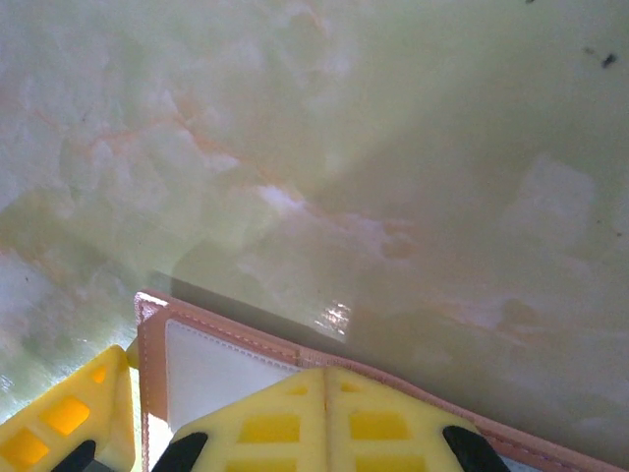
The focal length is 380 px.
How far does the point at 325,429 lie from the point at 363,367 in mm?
35

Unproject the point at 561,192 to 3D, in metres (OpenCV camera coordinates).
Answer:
(0.046, -0.008, 0.071)

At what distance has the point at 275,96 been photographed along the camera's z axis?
0.092 meters

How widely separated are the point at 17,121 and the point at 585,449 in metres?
0.196

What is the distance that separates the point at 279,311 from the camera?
0.106 m

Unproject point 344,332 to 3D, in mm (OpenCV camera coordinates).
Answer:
(7, 25, 98)

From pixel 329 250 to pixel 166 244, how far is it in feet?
0.182

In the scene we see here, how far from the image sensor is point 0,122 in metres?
0.143

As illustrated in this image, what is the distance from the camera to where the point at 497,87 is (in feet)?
0.236

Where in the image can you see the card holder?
[216, 369]

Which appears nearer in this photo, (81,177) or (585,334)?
(585,334)

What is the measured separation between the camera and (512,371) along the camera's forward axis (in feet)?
0.270

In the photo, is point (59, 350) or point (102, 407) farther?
point (59, 350)

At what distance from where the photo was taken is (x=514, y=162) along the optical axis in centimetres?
7.4

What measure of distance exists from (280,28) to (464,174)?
0.175 ft

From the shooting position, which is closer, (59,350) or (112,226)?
(112,226)

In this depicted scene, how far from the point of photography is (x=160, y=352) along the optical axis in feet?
0.402

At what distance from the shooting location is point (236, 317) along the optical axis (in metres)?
0.113
